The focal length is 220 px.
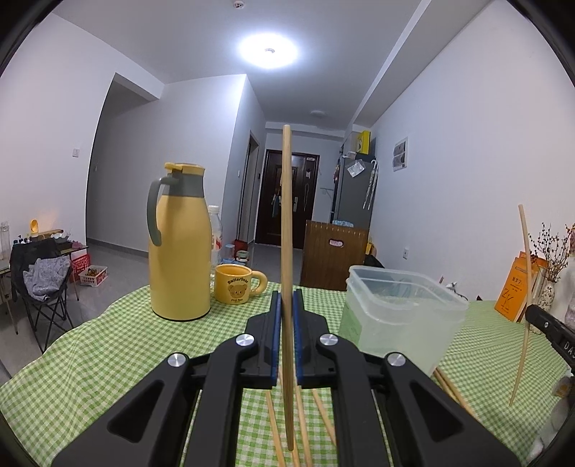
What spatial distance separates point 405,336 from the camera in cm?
20.2

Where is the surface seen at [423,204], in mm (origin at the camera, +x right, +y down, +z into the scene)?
(1184, -326, 1614)

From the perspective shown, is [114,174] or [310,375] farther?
[114,174]

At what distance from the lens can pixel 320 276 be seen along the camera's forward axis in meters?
1.332

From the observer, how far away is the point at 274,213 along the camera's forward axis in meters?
4.891

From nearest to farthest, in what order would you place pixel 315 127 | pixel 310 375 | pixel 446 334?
pixel 310 375 < pixel 446 334 < pixel 315 127

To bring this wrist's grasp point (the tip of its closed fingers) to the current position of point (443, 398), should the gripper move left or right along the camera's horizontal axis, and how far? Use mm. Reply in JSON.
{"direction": "right", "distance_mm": 49}

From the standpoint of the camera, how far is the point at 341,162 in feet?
9.780

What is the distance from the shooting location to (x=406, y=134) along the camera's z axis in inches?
76.50

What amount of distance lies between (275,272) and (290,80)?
9.175 ft

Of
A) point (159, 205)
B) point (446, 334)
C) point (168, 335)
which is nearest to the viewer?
point (446, 334)

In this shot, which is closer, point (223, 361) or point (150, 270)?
point (223, 361)

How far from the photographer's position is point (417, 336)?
7.97 inches

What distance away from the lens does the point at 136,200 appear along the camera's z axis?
2.717m

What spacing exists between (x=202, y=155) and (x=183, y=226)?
101.80 inches

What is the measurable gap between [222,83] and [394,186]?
8.575ft

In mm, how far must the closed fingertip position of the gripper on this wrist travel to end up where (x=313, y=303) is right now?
486

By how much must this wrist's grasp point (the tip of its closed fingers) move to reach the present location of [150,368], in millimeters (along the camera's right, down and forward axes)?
(-205, 157, 118)

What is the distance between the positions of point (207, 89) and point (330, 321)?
126.81 inches

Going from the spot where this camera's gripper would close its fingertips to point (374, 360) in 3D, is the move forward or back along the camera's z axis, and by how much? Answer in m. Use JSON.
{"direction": "back", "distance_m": 0.059}

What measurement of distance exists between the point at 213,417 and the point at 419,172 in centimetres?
217.8

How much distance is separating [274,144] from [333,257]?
4050mm

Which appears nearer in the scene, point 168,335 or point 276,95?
point 168,335

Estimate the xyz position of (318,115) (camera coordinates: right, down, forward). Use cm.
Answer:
(61.9, -237.7, 361.1)

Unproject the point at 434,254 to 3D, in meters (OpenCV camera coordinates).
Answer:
(1.115, 0.087, 1.385)

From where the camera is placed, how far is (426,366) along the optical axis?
0.217 m

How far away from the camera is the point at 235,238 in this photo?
11.465 feet
